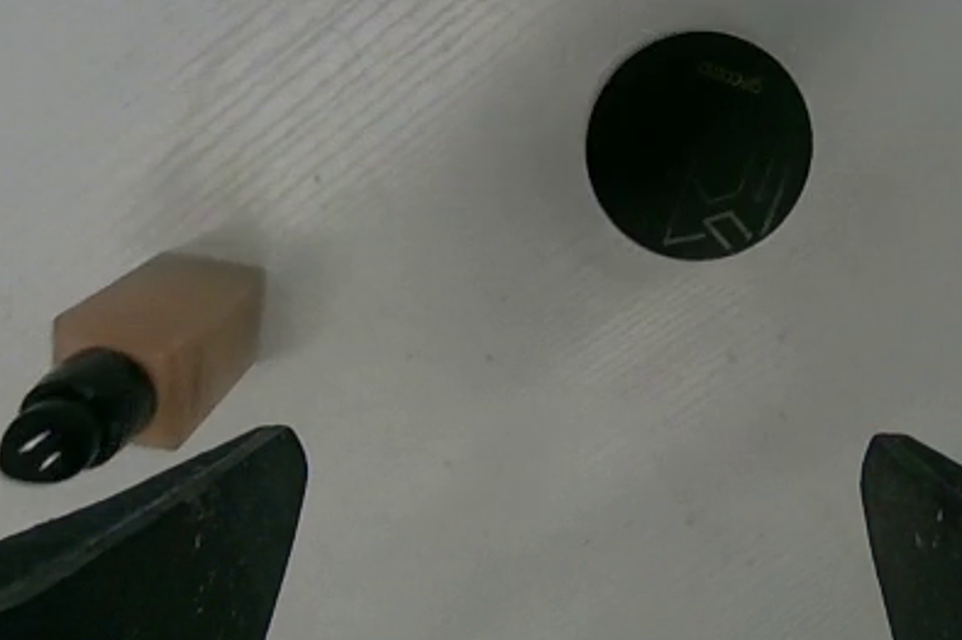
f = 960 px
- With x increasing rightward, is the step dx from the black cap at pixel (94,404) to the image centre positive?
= yes
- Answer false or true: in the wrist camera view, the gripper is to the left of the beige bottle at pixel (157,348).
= false
